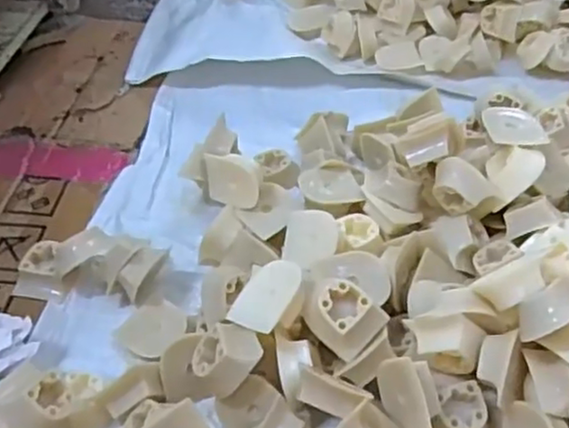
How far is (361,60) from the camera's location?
70.1cm

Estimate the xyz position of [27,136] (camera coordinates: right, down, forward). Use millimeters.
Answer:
(-246, -74, 641)

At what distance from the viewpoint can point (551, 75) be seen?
666 mm

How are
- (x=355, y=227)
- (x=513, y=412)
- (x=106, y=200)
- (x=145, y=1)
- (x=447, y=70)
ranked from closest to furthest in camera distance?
(x=513, y=412) → (x=355, y=227) → (x=106, y=200) → (x=447, y=70) → (x=145, y=1)

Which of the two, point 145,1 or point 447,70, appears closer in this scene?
point 447,70

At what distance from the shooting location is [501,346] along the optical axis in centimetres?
37.9

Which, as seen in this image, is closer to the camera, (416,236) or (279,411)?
(279,411)

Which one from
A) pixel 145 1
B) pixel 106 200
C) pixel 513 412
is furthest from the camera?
pixel 145 1

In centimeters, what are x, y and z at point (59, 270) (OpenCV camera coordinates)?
(-16.6, 4.2, 49.9)

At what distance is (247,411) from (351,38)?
42.3 cm

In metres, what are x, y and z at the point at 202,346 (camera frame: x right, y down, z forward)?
(-0.051, 0.083, 0.421)

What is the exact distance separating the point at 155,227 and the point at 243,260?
9.8 centimetres

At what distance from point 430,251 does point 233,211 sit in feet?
0.509

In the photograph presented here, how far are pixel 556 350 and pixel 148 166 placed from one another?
15.11 inches

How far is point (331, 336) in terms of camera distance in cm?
41.1

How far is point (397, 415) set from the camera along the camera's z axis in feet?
1.290

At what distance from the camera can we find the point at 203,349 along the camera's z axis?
1.373 ft

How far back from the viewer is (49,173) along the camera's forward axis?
0.605 m

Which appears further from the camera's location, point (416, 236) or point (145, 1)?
point (145, 1)

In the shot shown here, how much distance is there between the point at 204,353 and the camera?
0.416 meters

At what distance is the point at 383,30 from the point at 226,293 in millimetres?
402

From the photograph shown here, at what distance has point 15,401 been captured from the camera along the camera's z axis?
400mm

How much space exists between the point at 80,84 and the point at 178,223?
23.6 cm
